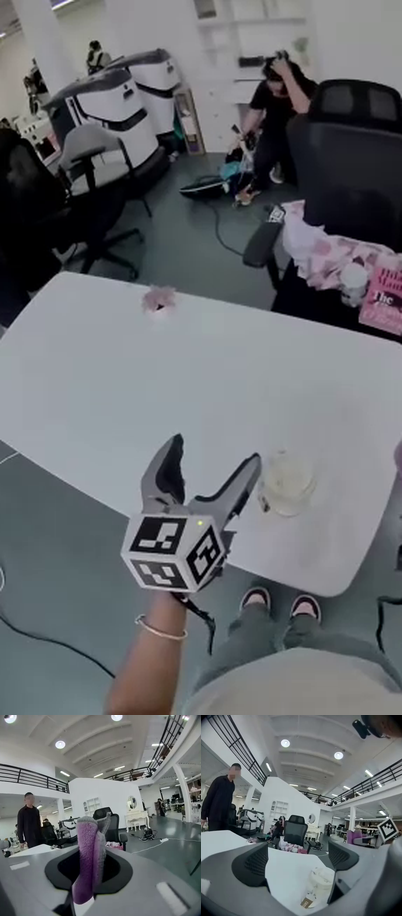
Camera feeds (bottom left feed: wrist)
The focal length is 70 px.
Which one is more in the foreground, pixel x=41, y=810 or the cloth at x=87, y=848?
cloth at x=87, y=848
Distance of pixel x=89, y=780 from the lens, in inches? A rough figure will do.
137
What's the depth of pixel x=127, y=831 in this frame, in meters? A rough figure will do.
2.91
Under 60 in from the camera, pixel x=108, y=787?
no
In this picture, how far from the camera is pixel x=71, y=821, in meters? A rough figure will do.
2.89
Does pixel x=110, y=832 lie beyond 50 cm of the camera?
yes
